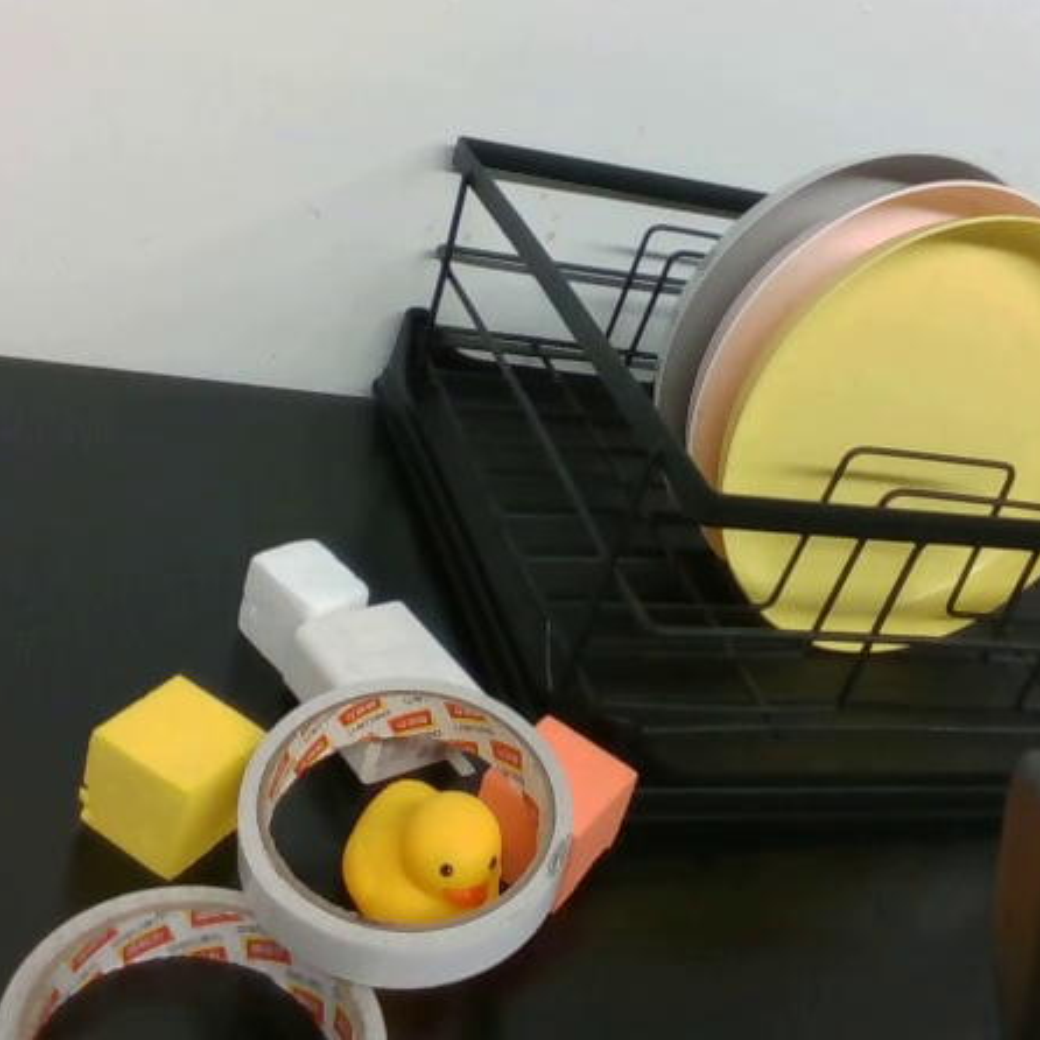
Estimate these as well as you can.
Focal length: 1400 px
Operator: How far should the jaws open to grab the tape roll at (390, 957)? Tell me briefly.
Robot: The breadth of the tape roll at (390, 957) is about 8.9cm.
Operator: What depth would a depth sensor at the camera report for the tape roll at (390, 957)? Tell me briefly.
Robot: The depth of the tape roll at (390, 957) is 36.1cm.
Operator: What is the true 3D distance from the tape roll at (390, 957) to the plate at (980, 341)? Tell me briefly.
Robot: distance from the tape roll at (390, 957) to the plate at (980, 341) is roughly 36.9cm
